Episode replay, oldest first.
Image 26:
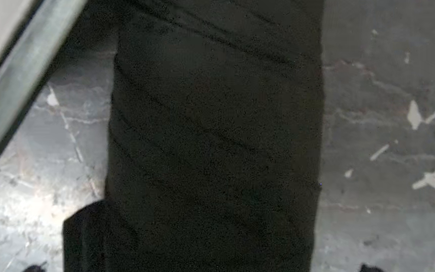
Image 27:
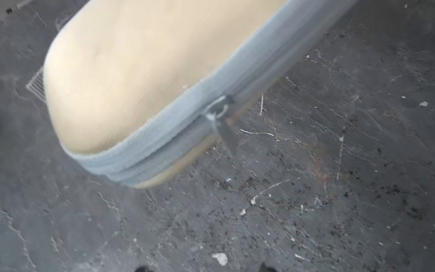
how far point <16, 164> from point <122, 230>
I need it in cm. 16.3 centimeters
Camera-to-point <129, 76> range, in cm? 10.6 centimeters
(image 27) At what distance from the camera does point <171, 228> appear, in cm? 30.8 centimeters
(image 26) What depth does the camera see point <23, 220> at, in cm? 12.3 centimeters
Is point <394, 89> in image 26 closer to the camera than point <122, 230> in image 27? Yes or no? yes
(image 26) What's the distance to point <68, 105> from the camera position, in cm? 11.2 centimeters
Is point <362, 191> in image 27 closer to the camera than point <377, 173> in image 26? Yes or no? no
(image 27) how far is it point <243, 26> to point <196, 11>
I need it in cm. 1.6 centimeters
